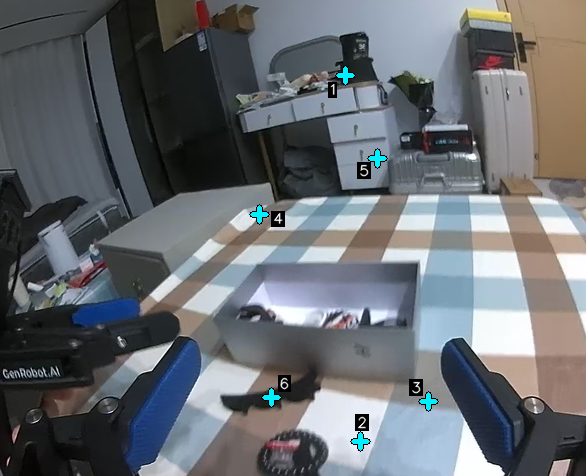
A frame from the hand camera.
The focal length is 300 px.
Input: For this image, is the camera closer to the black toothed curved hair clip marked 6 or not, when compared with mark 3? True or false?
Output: False
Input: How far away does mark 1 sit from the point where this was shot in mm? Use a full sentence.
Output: From the viewpoint of this photo, mark 1 is 1592 mm away.
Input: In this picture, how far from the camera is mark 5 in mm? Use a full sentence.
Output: Seen from the camera, mark 5 lies at a depth of 1674 mm.
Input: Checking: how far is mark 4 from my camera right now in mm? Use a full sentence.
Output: Relative to the camera, mark 4 sits at a depth of 688 mm.
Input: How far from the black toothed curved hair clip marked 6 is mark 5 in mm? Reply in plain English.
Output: Straight-line distance, mark 5 to the black toothed curved hair clip marked 6: 1636 mm.
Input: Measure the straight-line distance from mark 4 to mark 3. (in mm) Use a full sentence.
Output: The actual distance between mark 4 and mark 3 is close to 553 mm.
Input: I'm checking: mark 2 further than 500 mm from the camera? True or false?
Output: False
